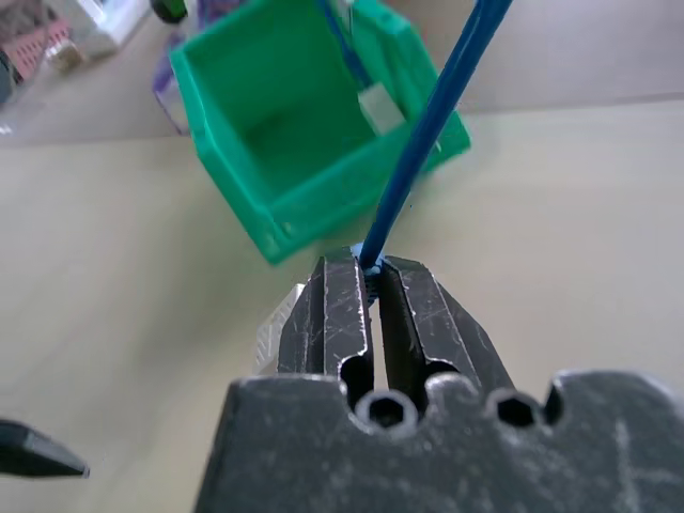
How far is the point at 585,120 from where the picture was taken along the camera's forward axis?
0.737 ft

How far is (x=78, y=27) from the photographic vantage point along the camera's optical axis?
55.6 cm

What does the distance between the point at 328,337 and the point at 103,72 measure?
650mm

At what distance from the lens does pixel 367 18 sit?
0.219 metres

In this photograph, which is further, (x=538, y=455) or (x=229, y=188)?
(x=229, y=188)

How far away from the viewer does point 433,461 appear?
0.133 ft

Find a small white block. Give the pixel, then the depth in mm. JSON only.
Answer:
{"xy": [375, 109], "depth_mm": 239}

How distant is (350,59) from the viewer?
273 mm

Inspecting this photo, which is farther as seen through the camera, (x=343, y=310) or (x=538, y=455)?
(x=343, y=310)

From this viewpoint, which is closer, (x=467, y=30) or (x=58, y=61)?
(x=467, y=30)

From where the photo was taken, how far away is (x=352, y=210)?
0.219 meters

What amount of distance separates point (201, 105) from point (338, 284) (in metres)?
0.200

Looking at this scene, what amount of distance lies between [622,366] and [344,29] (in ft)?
0.763

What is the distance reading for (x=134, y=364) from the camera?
0.842 ft

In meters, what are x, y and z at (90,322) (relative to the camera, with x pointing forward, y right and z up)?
(0.296, -0.172, -0.047)

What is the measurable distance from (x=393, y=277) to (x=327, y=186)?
137 mm

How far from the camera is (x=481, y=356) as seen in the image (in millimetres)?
64

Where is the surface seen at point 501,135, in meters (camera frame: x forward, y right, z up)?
(0.240, 0.095, 0.068)
